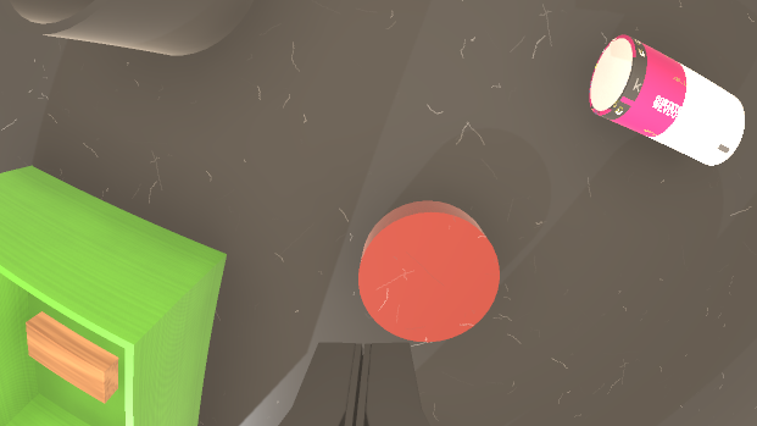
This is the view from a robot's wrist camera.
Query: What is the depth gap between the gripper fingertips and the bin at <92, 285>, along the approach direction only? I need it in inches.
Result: 0.3 in
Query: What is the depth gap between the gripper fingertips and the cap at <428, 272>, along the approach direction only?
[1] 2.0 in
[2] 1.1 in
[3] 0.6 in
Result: [1]
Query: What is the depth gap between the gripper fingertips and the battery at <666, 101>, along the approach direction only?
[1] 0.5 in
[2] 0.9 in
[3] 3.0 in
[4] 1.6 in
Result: [4]
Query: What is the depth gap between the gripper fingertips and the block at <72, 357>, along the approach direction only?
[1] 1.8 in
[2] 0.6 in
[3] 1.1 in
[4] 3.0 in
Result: [1]
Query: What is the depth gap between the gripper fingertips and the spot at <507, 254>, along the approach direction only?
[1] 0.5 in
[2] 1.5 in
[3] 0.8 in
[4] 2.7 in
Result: [4]
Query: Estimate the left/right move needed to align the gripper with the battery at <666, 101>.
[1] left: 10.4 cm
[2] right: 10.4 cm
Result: [2]
